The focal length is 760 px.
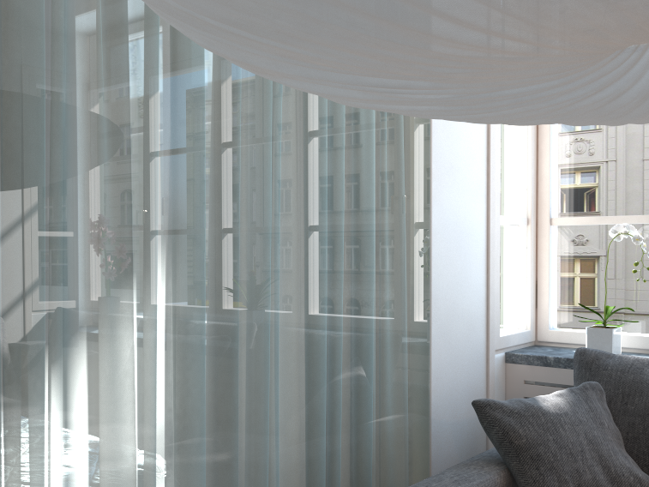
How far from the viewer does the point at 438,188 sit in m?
2.77

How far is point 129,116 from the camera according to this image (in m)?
1.68

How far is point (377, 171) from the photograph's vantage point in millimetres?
2460

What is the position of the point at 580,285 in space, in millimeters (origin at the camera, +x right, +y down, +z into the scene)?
(20289, 3315, 60576)

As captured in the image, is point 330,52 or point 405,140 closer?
point 330,52

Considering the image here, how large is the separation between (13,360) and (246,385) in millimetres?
669

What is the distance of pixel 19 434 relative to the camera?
1.45 m

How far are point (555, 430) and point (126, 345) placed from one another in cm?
143

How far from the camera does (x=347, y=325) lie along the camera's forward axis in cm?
232

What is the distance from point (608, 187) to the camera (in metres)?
59.7

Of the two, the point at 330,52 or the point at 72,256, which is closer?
the point at 330,52

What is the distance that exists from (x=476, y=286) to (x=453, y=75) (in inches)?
86.2

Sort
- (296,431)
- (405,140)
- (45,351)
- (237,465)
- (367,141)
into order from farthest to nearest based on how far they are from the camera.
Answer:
(405,140) → (367,141) → (296,431) → (237,465) → (45,351)

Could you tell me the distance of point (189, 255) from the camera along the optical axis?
5.95ft

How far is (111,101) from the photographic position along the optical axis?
1.64 meters

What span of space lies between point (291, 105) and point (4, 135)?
0.87m

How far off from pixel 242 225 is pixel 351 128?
1.88ft

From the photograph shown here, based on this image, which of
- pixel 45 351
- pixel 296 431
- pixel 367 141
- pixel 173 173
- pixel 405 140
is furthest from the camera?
pixel 405 140

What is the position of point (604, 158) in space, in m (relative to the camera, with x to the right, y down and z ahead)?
(21.75, -6.59, 59.83)

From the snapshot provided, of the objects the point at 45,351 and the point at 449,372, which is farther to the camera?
the point at 449,372

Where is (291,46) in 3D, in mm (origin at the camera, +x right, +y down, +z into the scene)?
(-39, -225, 878)

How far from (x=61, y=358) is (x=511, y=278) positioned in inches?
1391

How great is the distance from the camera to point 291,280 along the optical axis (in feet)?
6.94
